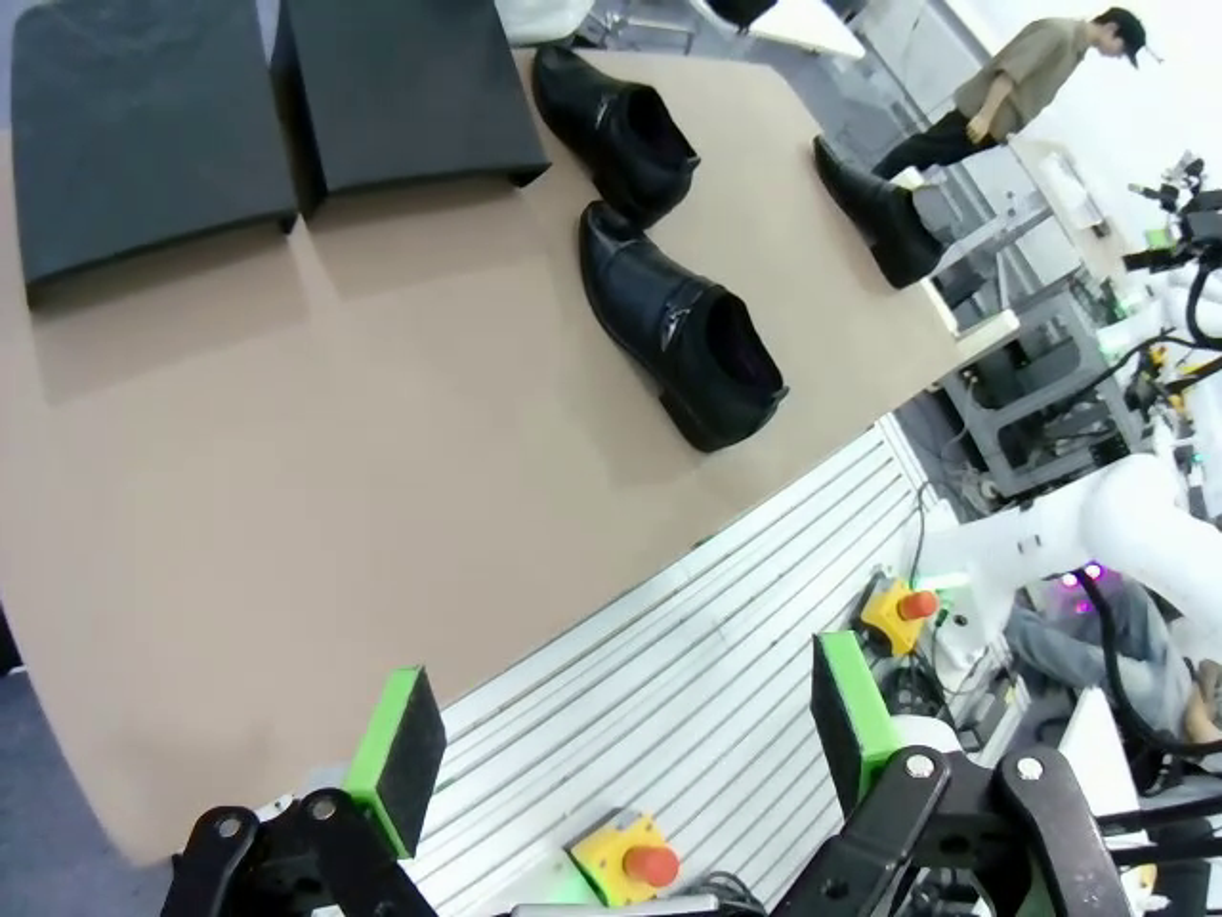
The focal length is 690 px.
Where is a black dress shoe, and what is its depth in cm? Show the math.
Pixel: (680, 323)
Endpoints: (629, 350), (716, 285)
Span in pixels = √((716 − 629)² + (350 − 285)²) = 109 px
True span ≈ 9.9 cm
Distance = focal length × true span ÷ span in pixels = 690 × 9.9 ÷ 109 = 62.7 cm
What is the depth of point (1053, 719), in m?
2.312
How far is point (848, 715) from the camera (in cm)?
10.9
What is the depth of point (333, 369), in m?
0.488
